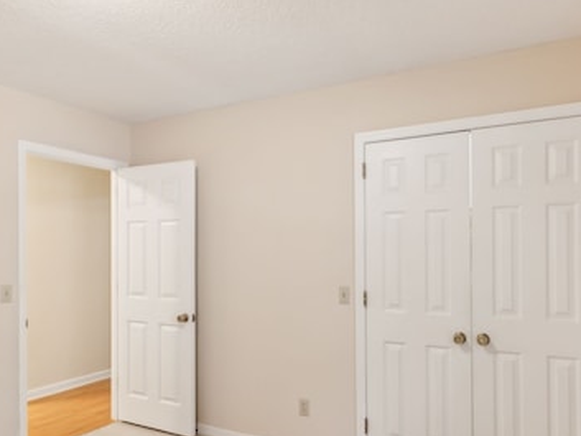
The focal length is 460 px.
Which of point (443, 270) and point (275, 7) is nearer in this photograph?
point (275, 7)

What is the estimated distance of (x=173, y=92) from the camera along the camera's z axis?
10.8ft

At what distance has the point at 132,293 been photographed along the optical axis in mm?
3739

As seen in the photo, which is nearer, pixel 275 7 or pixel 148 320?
pixel 275 7

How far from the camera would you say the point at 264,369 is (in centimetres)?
322

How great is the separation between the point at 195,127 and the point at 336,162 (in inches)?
49.4

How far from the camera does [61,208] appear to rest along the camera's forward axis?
4.97 metres

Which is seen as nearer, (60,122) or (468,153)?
(468,153)

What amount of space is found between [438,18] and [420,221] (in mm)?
1053

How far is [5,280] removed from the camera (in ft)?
9.99

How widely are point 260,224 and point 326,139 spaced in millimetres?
749

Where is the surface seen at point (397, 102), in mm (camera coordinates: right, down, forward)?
(654, -687, 2923)

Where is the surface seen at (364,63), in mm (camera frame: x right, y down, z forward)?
(432, -882, 2808)

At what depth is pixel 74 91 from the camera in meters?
3.27

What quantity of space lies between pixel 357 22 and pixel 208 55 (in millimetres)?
856

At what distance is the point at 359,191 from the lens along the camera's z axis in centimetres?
295

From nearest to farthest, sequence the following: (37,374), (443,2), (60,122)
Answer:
(443,2)
(60,122)
(37,374)

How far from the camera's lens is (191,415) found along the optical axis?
11.0ft

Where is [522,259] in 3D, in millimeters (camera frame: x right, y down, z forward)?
(1240, 228, 2463)

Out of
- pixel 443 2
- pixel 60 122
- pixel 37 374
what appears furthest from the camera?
pixel 37 374

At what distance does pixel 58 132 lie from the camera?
3466 mm

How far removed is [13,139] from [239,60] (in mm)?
1645

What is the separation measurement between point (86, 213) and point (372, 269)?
11.8ft
